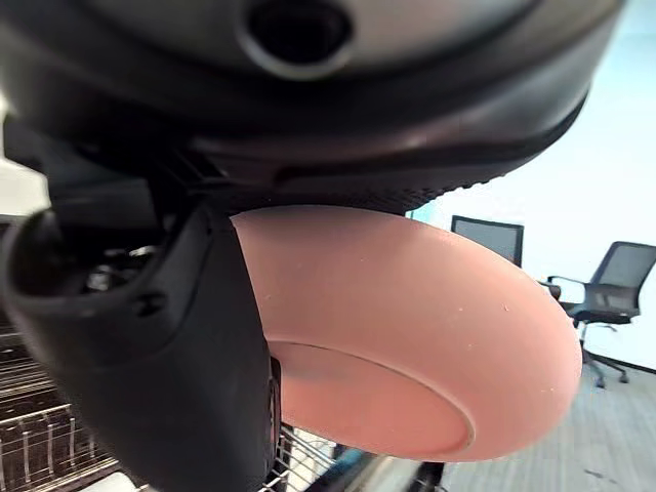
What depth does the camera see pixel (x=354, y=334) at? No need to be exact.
Roughly 0.09 m
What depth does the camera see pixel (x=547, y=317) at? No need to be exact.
Roughly 0.10 m
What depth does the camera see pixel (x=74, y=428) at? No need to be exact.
Roughly 0.41 m
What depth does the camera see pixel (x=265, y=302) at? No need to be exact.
Roughly 0.09 m
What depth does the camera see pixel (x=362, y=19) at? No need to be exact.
Roughly 0.04 m
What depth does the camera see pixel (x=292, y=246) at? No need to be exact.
Roughly 0.09 m
